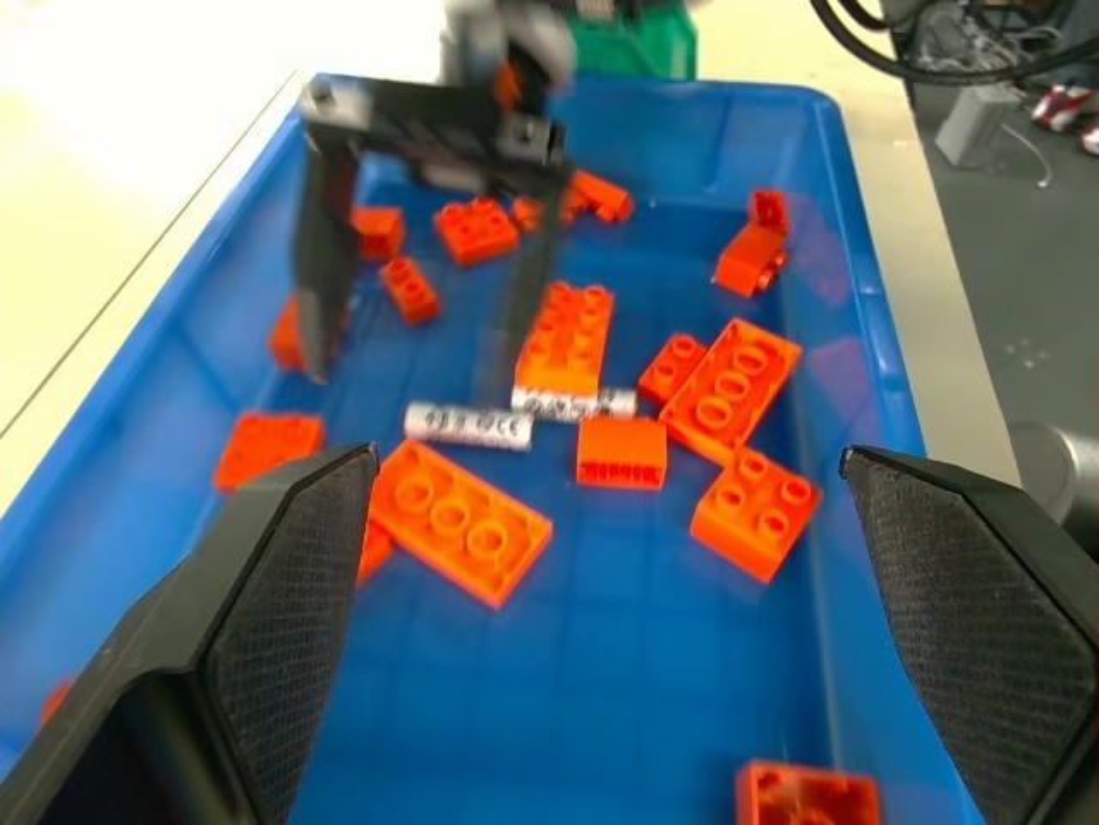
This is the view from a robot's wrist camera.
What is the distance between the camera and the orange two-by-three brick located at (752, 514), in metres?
The depth is 0.204 metres.

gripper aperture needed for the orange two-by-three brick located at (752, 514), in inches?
roughly 1.1 inches

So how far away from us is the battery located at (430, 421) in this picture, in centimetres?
Its depth is about 23.0 centimetres.

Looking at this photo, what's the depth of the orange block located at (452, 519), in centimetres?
It's about 20.7 centimetres away.

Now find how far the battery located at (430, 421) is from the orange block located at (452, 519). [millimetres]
That's roughly 39 millimetres.

